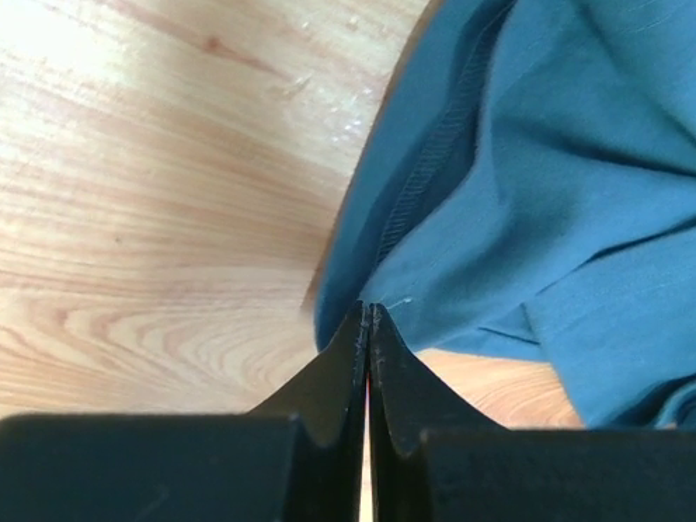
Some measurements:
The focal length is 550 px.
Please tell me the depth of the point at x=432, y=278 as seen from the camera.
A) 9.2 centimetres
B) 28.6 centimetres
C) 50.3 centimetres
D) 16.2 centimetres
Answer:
D)
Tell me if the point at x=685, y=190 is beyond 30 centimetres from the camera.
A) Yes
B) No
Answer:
B)
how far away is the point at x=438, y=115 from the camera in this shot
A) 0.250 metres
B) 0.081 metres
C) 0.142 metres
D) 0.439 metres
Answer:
C)
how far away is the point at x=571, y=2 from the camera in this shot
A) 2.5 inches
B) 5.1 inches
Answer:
B)
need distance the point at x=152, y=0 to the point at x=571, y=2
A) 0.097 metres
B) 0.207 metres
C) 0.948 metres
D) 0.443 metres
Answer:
A)
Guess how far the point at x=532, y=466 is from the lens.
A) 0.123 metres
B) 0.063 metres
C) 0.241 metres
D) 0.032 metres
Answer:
D)
